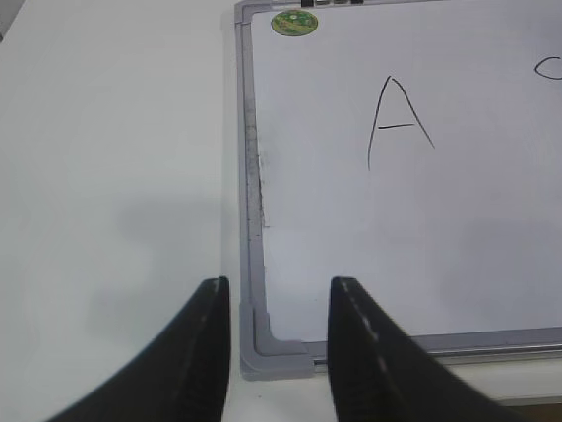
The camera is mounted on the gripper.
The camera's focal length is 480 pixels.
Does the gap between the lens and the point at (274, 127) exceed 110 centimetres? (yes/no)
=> no
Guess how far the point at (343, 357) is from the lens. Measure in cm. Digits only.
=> 10.1
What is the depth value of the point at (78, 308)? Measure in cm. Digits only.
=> 34.8
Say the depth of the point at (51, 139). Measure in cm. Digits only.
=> 45.6
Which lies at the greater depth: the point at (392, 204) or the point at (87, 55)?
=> point at (87, 55)
